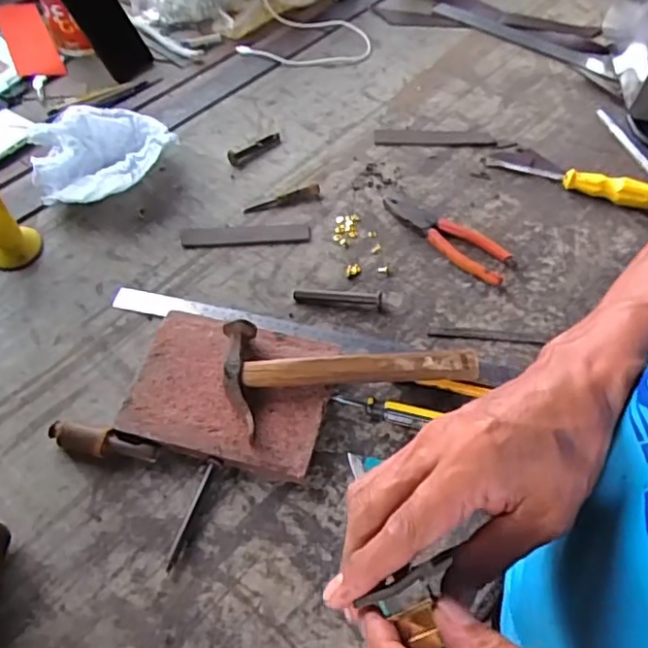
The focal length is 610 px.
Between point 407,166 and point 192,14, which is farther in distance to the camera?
point 192,14

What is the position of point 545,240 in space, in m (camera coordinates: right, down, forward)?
(0.257, -0.097, 0.714)

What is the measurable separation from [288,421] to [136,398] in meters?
0.147

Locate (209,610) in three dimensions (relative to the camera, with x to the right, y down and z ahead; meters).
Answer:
(-0.091, 0.226, 0.481)

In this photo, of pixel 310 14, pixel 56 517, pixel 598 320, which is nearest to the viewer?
pixel 598 320

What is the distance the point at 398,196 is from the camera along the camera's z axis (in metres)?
0.754

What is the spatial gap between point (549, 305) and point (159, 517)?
1.472 feet

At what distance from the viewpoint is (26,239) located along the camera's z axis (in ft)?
2.295

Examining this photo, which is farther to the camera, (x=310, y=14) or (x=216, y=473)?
(x=310, y=14)

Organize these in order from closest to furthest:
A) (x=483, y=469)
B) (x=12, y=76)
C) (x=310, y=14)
(x=483, y=469)
(x=12, y=76)
(x=310, y=14)

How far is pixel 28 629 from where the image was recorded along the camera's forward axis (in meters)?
0.471

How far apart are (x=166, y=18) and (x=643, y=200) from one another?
0.772m

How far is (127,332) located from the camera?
640mm

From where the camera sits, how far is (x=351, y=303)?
656mm

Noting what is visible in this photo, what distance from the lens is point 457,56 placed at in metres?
0.940

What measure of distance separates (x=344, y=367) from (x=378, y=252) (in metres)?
0.187

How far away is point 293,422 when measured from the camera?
55.3 centimetres

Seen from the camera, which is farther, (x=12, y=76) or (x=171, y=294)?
(x=12, y=76)

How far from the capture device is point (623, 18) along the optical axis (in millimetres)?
962

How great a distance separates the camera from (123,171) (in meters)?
0.713

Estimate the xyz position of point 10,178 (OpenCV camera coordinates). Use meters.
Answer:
(-0.418, -0.193, 0.794)

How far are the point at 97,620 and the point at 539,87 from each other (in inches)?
34.10

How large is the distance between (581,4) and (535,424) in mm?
1030
